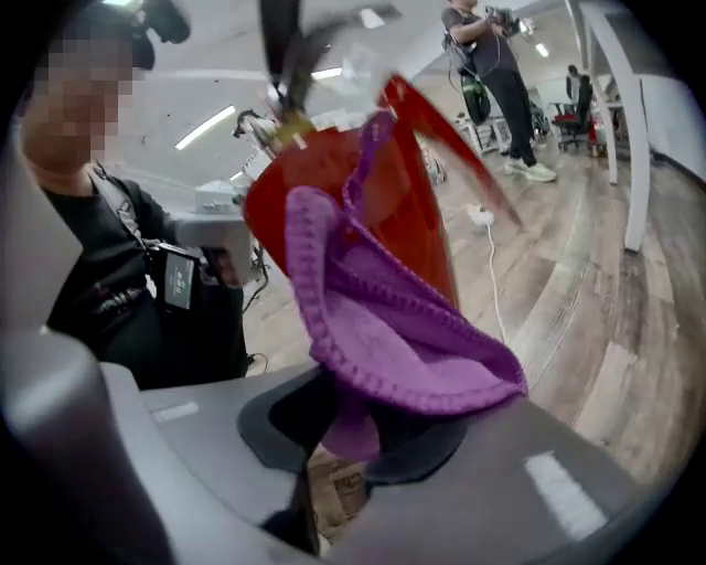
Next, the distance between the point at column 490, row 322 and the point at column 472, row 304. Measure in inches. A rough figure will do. Roughly 3 in in a straight line.
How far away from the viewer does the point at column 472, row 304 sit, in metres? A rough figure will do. It's 0.38 m away.
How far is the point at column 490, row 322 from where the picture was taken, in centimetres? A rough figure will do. Close to 32 cm.
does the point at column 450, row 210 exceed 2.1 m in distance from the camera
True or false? false
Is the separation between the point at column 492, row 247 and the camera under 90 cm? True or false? true
